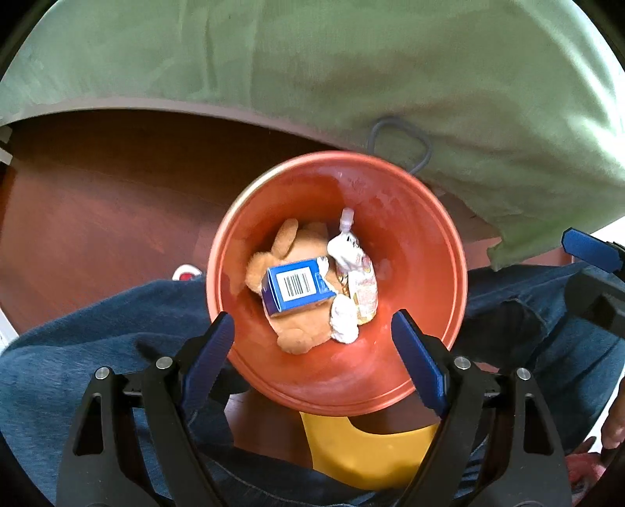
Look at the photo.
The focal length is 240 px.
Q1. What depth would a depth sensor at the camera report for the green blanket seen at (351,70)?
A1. 14.1 cm or so.

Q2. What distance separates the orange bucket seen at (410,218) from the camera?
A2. About 25.0 cm.

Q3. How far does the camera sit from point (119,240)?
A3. That's 40.5 cm.

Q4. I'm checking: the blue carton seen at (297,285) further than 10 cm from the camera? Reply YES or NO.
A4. YES

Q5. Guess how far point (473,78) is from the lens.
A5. It's about 10.7 cm away.

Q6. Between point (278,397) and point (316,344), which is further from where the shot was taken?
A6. The farther one is point (316,344).

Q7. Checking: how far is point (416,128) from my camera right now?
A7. Looks like 18.4 cm.

